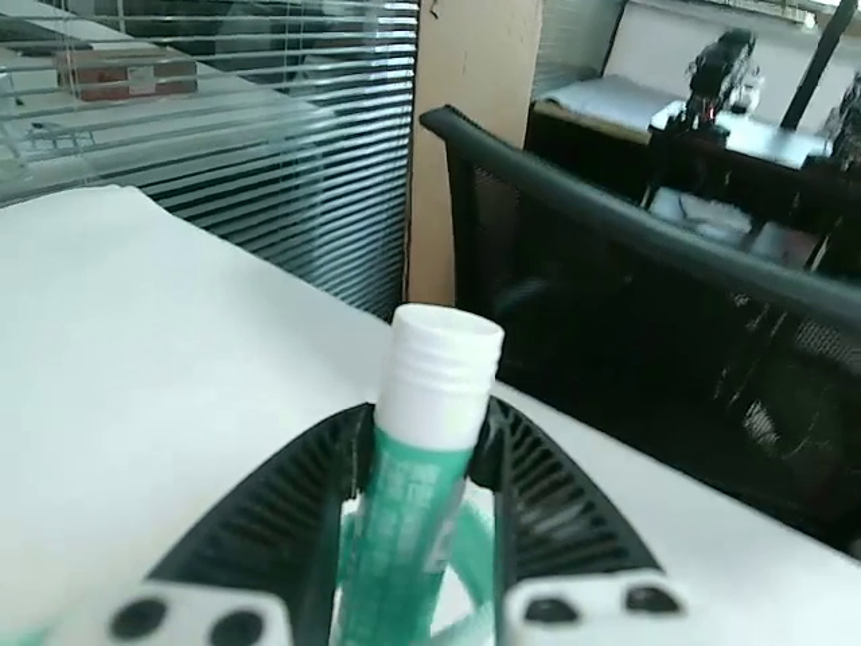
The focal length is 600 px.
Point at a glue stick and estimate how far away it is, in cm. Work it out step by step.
Location: (440, 370)
Endpoints: (370, 472), (462, 490)
Size in the image = sqrt((462 - 370)**2 + (490 - 472)**2) = 94 px
True size ~ 2.0 cm
Depth = focal length * true size / size in the image = 600 * 2.0 / 94 = 12.8 cm
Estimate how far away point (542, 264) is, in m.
0.507
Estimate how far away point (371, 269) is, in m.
1.195
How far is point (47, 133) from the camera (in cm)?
65.3
